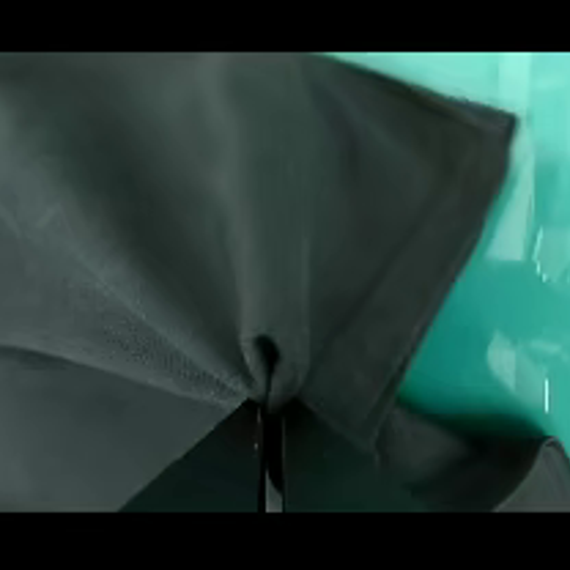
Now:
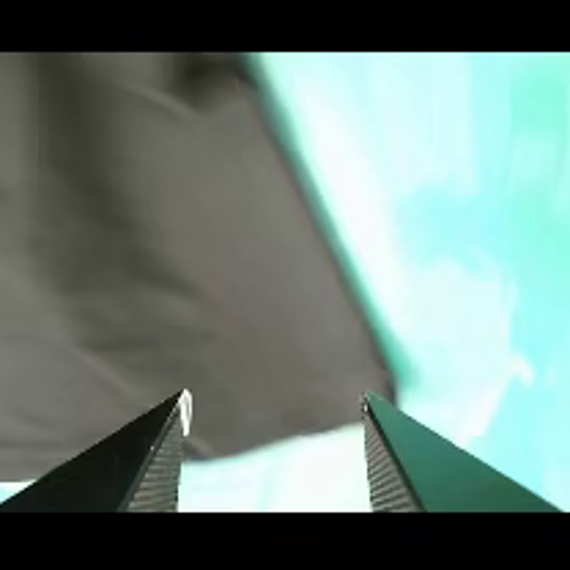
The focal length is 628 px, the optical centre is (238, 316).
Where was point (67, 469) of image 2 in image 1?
on the gripper
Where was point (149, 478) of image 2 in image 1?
on the gripper
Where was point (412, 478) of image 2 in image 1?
on the gripper
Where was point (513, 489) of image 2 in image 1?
on the gripper
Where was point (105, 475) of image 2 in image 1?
on the gripper
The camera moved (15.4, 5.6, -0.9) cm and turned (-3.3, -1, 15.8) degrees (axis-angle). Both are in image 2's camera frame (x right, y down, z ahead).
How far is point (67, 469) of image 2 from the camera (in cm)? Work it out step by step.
In image 1: it moves with the camera, so can't triangulate
Depth by eye ≈ 11.9 cm
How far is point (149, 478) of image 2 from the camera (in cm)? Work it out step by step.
In image 1: it moves with the camera, so can't triangulate
Depth by eye ≈ 13.5 cm
